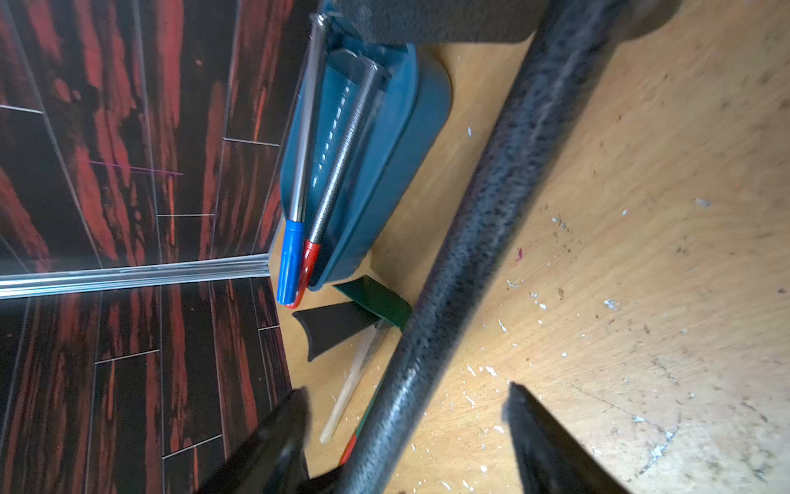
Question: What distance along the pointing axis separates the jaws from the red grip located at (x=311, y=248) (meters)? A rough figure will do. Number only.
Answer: 0.29

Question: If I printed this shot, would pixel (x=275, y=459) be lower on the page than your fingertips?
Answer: yes

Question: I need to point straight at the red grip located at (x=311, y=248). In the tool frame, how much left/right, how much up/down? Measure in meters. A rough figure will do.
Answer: 0.13 left, 0.09 down

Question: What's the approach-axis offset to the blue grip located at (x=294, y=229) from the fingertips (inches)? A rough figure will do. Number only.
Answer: 11

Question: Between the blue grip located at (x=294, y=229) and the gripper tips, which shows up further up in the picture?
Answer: the blue grip located at (x=294, y=229)

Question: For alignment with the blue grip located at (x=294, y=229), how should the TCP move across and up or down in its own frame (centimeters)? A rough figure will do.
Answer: 15 left, 6 down

